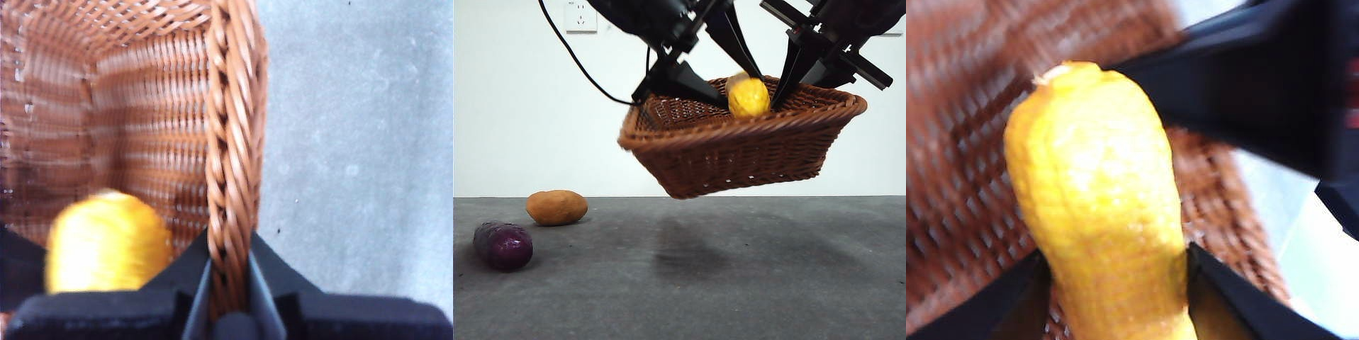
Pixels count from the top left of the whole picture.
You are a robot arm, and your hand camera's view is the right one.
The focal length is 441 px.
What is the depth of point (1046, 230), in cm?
14.8
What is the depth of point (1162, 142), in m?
0.157
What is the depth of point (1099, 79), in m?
0.151
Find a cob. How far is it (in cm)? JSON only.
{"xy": [1101, 227], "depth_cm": 14.6}
